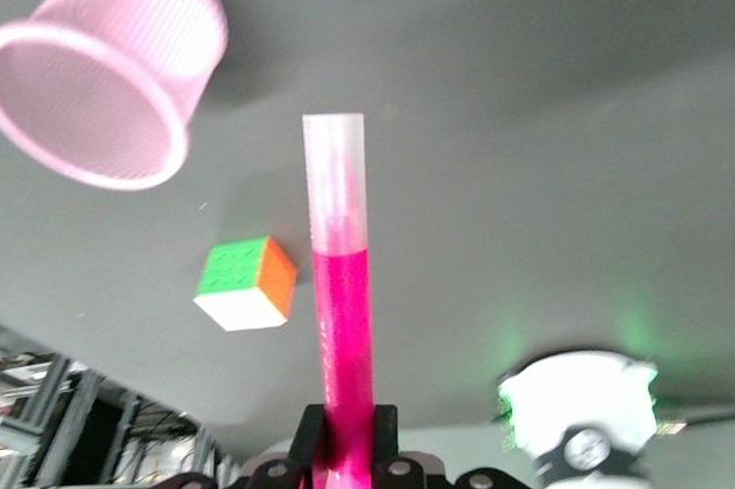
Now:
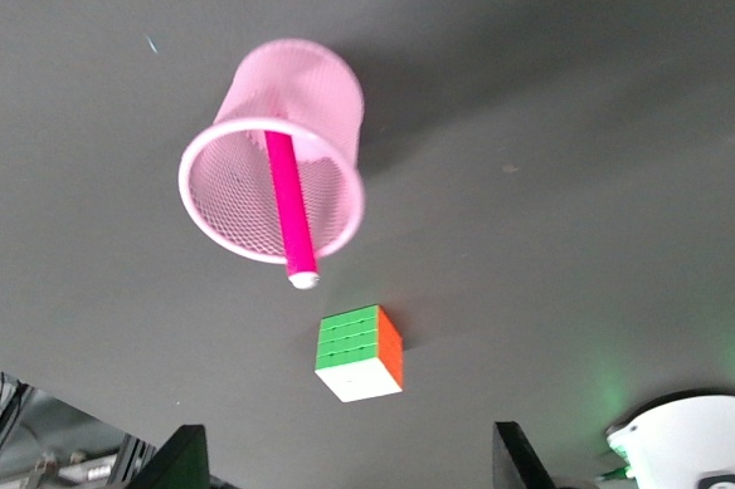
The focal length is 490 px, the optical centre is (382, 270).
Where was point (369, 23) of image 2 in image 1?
out of view
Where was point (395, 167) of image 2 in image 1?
[269, 98]
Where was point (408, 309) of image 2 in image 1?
[298, 245]
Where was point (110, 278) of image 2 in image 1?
out of view
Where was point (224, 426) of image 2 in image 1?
[131, 342]
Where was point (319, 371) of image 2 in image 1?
[199, 297]
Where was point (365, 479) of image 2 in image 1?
[277, 402]
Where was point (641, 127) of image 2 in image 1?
[516, 84]
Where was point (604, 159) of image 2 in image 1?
[481, 112]
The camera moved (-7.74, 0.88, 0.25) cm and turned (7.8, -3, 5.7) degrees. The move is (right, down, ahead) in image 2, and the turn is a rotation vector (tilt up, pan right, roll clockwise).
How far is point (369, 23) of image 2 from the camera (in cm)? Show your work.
Same point in image 1: out of view, so can't triangulate
Depth ≈ 27.3 cm
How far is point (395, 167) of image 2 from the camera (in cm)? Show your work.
Same point in image 1: (269, 98)
Lens distortion: small
With the camera's turn undone = (269, 98) rotated by (-7.8, 3, -5.7) degrees = (287, 181)
Parallax in x = 287 - 395 = -108 px
Pixels from centre = 287 - 382 = -95 px
Depth = (focal length * move right - pixels from centre * move ahead) / parallax = (490 * (-7.74) - (-95) * 0.25) / (-108) = (-3792.6 - (-23.75)) / (-108) = -3768.85 / (-108) = 34.9 cm
